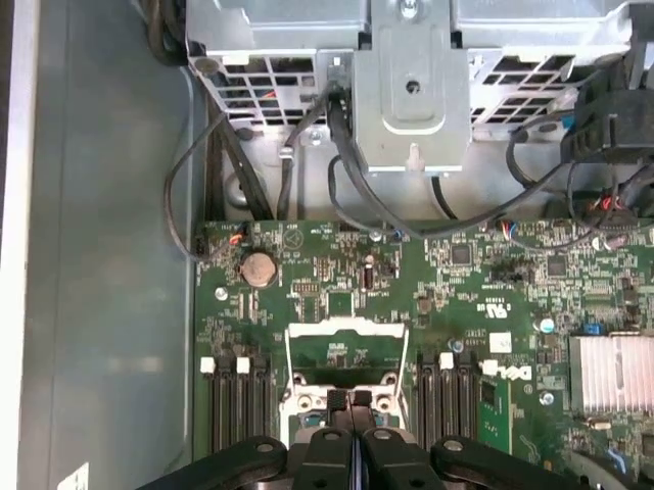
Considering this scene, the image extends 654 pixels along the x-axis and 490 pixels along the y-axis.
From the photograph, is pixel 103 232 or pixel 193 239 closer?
pixel 103 232

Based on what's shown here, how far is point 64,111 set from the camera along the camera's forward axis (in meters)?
0.13

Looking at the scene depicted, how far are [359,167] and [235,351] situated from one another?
0.13 m

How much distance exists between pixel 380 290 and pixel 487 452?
0.15 meters

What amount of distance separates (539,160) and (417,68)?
139 mm

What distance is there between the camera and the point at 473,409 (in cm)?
23.5

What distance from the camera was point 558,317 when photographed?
0.24 metres

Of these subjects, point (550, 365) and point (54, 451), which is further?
point (550, 365)

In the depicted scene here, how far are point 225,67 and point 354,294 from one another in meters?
0.14

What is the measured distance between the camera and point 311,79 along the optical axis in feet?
0.65

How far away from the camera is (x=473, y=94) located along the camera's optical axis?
0.711 feet

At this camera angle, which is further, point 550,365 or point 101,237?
point 550,365

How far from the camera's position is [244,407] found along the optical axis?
23.9 centimetres

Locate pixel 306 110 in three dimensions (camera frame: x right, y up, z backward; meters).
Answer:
(-0.011, 0.081, -0.237)

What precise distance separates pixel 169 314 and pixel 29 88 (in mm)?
137

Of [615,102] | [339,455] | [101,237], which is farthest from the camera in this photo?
[615,102]

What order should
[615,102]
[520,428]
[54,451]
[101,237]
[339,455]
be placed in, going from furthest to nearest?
[520,428]
[615,102]
[101,237]
[54,451]
[339,455]

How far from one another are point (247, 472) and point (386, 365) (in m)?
0.16

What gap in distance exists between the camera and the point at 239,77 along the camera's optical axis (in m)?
0.20

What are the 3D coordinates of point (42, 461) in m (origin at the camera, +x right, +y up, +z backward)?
(-0.083, -0.062, -0.118)

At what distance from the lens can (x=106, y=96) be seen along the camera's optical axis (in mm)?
157

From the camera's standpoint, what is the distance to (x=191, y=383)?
242mm

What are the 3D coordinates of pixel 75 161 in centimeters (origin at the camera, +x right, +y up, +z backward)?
(-8.4, 3.0, -13.6)
